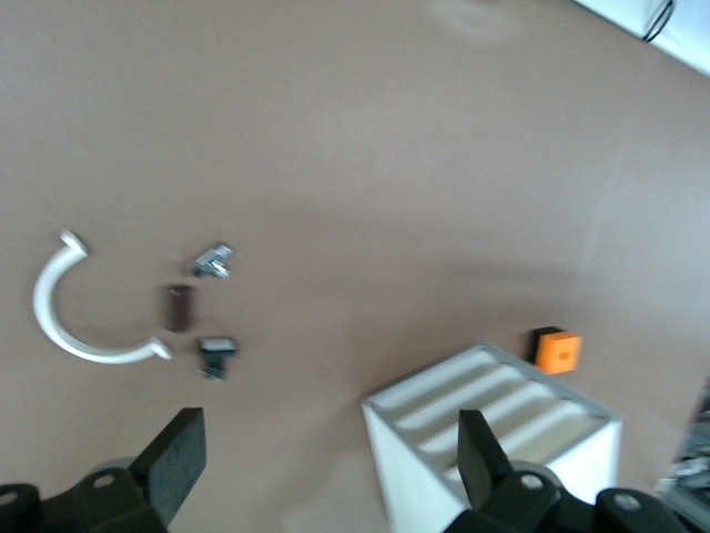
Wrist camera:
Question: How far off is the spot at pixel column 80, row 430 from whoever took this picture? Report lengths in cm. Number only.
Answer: 58.4

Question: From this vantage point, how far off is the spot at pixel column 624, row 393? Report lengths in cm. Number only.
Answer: 116.6

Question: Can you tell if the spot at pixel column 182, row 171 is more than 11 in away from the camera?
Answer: yes

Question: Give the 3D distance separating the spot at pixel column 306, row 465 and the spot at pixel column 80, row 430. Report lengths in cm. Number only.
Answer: 36.5

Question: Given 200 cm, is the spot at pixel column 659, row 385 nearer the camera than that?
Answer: yes

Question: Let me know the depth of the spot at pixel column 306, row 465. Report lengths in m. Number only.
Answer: 0.766

